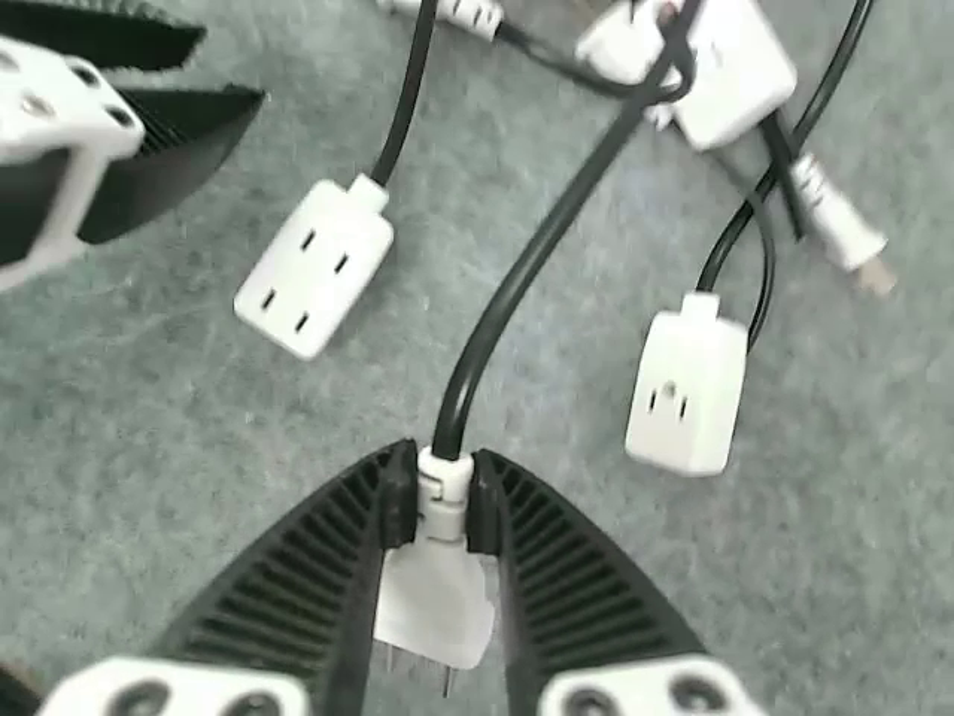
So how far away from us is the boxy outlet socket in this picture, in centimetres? 22.2 cm
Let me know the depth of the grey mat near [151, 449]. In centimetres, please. 23.0 cm
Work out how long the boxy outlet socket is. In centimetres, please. 6.1 cm
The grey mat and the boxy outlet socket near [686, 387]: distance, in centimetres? 18.0 cm
